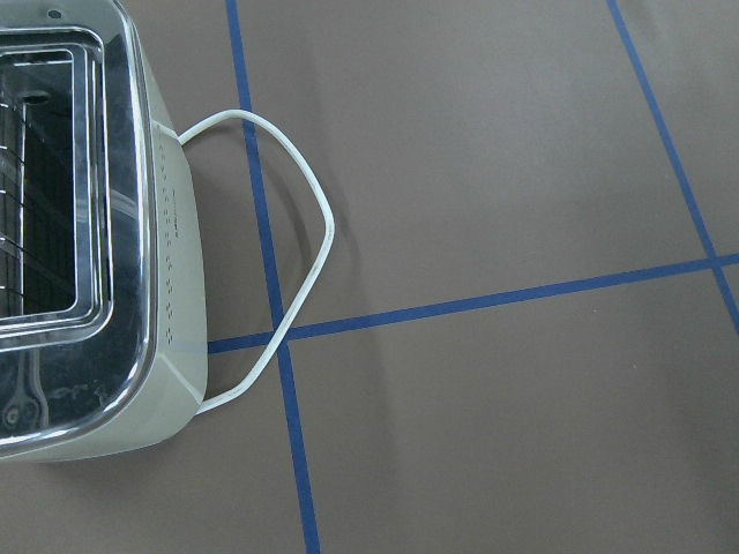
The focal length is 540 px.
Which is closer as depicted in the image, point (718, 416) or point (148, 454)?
point (148, 454)

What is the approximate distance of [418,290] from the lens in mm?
454

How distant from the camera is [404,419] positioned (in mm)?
422

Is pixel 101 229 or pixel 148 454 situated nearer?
pixel 101 229

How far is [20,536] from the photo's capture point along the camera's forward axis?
0.369 meters

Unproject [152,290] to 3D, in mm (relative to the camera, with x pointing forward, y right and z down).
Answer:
(253, -102, 5)

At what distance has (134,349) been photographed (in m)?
0.240

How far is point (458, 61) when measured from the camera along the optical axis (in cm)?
52.7

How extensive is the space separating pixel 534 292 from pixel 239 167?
0.914ft

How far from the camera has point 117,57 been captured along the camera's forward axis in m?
0.278

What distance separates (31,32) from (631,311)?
47.6 centimetres

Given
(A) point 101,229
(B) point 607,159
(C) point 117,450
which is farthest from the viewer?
(B) point 607,159

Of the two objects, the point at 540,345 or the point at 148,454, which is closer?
the point at 148,454

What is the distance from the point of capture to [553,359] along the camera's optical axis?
0.451 m

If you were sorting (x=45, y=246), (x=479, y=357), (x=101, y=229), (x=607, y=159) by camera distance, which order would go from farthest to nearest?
(x=607, y=159) > (x=479, y=357) > (x=45, y=246) > (x=101, y=229)

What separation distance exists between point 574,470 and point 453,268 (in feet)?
0.620

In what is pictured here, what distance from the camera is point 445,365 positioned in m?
0.439

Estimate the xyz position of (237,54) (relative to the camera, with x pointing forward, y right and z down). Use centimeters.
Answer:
(50.0, -12.3, -21.0)

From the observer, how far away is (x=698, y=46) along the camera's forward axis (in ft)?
1.870

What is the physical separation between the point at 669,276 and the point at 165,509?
462 millimetres

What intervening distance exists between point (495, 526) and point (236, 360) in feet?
0.775

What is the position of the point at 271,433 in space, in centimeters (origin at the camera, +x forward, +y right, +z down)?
(40.8, -7.4, 11.7)

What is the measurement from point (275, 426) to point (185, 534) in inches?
3.77
